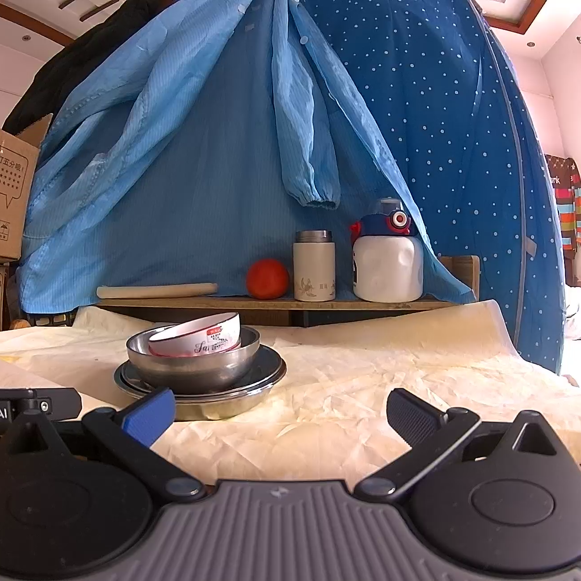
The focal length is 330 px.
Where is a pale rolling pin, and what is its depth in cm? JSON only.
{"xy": [168, 291], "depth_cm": 56.9}
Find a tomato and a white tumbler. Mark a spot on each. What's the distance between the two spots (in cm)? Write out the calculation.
Tomato: at (267, 277), depth ≈ 52.3 cm
White tumbler: at (315, 255), depth ≈ 49.4 cm
Gap across the image ≈ 7.9 cm
Depth gap = 52.3 - 49.4 = 2.9 cm
Total distance = √(gap across the image² + depth gap²) = √(7.9² + 2.9²) = 8.4 cm
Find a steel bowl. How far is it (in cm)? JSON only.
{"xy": [188, 376], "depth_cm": 25.4}
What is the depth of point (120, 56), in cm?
41.6
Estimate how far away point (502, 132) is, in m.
0.45
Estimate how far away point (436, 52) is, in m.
0.45
